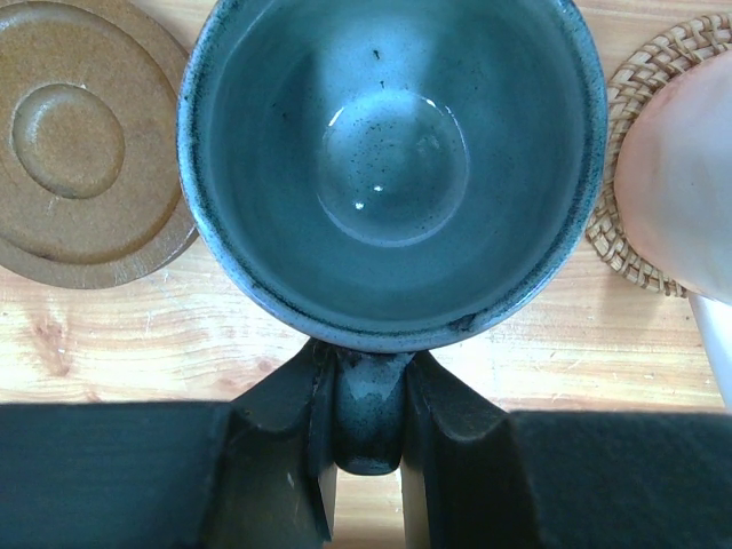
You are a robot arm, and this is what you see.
Prompt: the spot at pixel (x=249, y=355) vs the spot at pixel (x=483, y=233), which is further away
Answer in a sentence.
Response: That would be the spot at pixel (x=249, y=355).

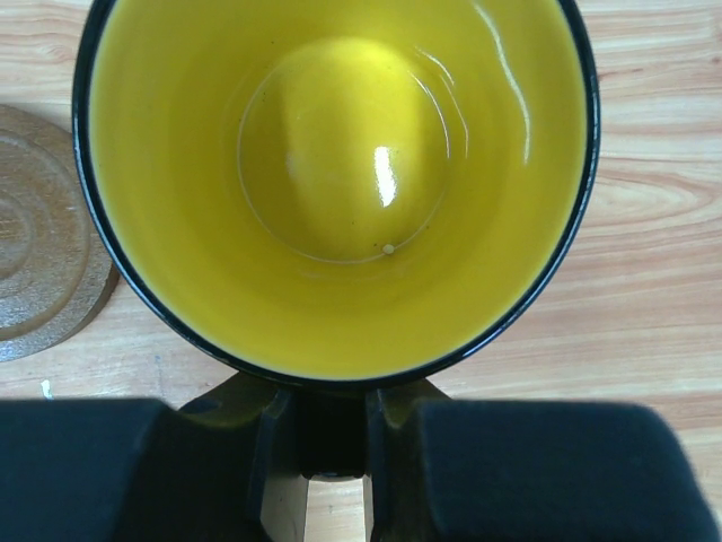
Prompt: the spot at pixel (x=34, y=180) vs the spot at pixel (x=468, y=181), which is further away
Answer in a sentence.
Response: That would be the spot at pixel (x=34, y=180).

